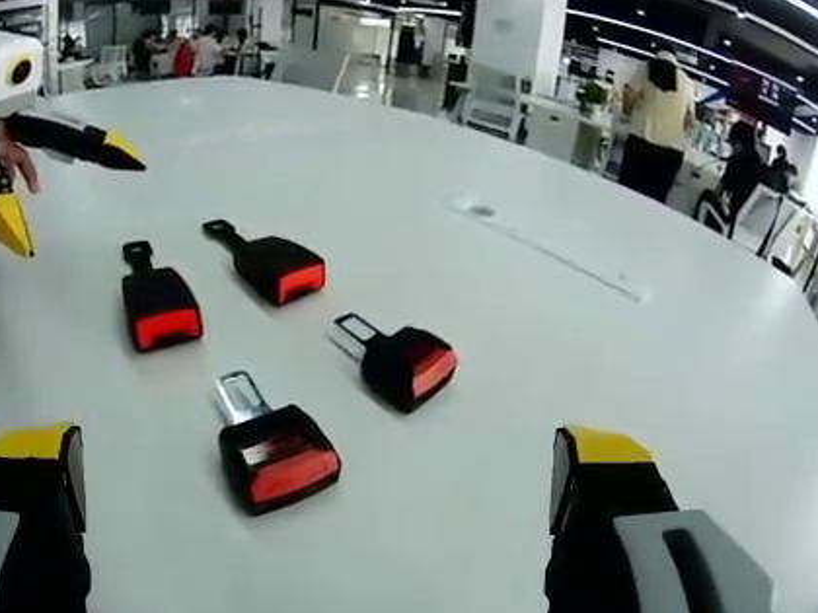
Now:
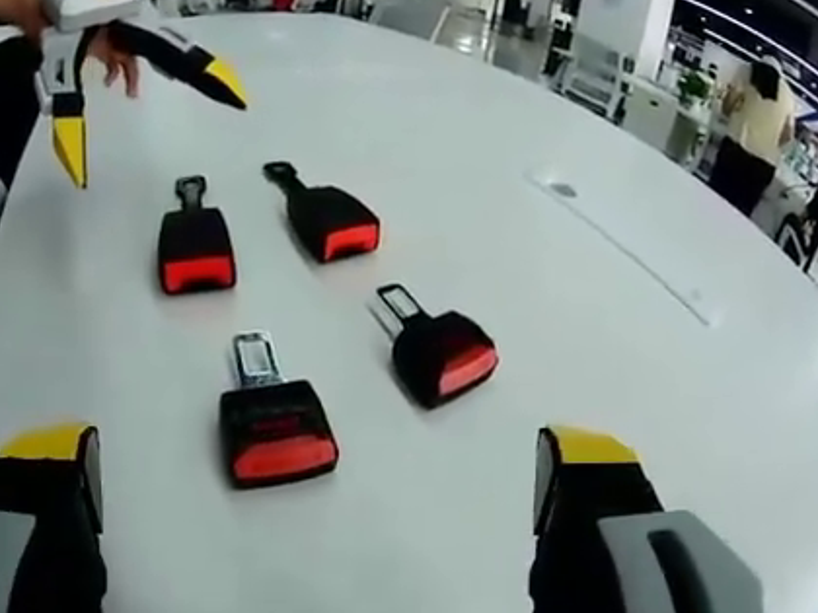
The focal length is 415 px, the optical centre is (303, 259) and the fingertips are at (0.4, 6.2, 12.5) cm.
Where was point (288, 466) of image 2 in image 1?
[299, 482]
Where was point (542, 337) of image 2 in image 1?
[490, 339]
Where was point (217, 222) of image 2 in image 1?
[174, 280]
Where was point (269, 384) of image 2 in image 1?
[261, 413]
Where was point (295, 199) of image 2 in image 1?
[238, 252]
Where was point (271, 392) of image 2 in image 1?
[266, 419]
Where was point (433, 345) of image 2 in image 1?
[397, 359]
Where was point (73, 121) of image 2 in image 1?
[7, 197]
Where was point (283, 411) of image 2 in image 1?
[283, 434]
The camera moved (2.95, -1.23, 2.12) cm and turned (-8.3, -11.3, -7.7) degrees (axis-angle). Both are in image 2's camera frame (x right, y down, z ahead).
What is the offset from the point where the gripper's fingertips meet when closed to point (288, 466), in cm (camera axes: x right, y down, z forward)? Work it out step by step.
In image 1: (299, 482)
Lens distortion: significant, but it mostly cancels in the depth
Corrected for the turn = (299, 482) rotated by (8.3, 11.3, 7.7) degrees = (355, 415)
Disparity in x = 355 - 288 = 67 px
Pixels from centre = 355 - 303 = 52 px
Depth = (focal length * move right - pixels from centre * move ahead) / disparity = (415 * 2.95 - 52 * 2.12) / 67 = (1224.25 - 110.24) / 67 = 1114.01 / 67 = 16.6 cm
Right of the camera ~ -0.7 cm
Down from the camera ~ 9.1 cm
Offset = (right, down, depth) - fingertips = (-0.7, 9.1, 16.6) - (0.4, 6.2, 12.5) = (-1.1, 2.9, 4.1) cm
Would closing now pinch that exact spot? no
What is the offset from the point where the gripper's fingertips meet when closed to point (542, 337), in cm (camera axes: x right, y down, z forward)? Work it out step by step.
In image 1: (490, 339)
Lens distortion: too large to triangulate
Depth by eye ~ 27.1 cm
Right of the camera ~ 17.9 cm
Down from the camera ~ 5.9 cm
Offset = (right, down, depth) - fingertips = (17.9, 5.9, 27.1) - (0.4, 6.2, 12.5) = (17.5, -0.3, 14.6) cm
Would closing now pinch that exact spot? no
